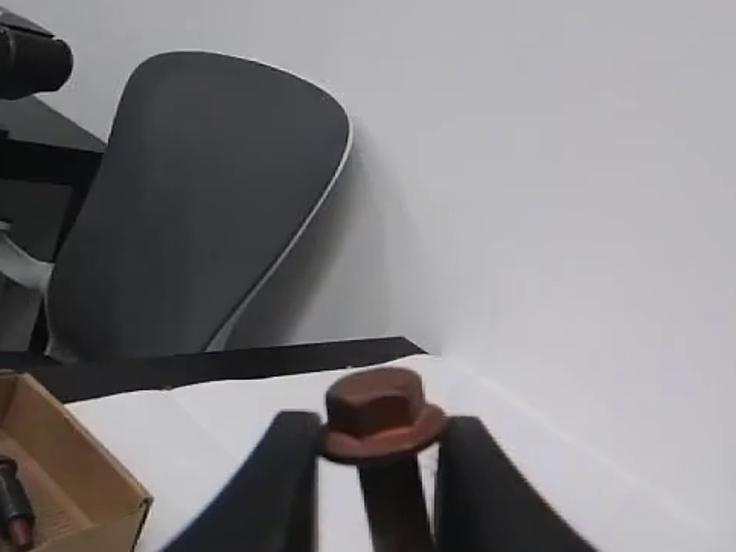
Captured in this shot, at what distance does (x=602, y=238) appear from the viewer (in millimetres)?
755

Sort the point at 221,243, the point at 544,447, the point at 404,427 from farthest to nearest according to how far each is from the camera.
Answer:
the point at 221,243 → the point at 544,447 → the point at 404,427

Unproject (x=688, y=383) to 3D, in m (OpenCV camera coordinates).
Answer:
(0.298, 0.100, 0.707)

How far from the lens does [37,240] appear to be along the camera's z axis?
137.3 cm

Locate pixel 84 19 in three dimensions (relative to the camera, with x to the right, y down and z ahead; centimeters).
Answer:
(-54.9, -49.8, 146.3)

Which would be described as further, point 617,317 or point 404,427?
point 617,317

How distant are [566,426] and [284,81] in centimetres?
59.4

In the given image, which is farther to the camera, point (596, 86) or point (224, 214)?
point (224, 214)

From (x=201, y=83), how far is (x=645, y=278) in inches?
28.12

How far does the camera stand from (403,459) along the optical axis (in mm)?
109

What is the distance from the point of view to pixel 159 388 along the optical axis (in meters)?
0.626

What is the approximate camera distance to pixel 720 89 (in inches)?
26.41

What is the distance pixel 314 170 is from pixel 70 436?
1.779 feet

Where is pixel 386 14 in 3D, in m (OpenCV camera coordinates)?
(0.023, -0.324, 0.930)

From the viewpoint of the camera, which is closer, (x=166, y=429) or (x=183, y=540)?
(x=183, y=540)

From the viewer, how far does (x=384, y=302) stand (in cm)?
96.0

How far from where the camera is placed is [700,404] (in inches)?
27.59

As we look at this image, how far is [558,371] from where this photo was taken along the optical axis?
0.797 meters

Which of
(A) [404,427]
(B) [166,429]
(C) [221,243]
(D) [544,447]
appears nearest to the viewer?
(A) [404,427]

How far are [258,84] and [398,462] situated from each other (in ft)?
3.332

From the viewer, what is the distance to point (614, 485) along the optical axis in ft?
2.355

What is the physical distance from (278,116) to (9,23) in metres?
0.370

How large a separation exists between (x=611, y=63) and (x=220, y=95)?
22.86 inches
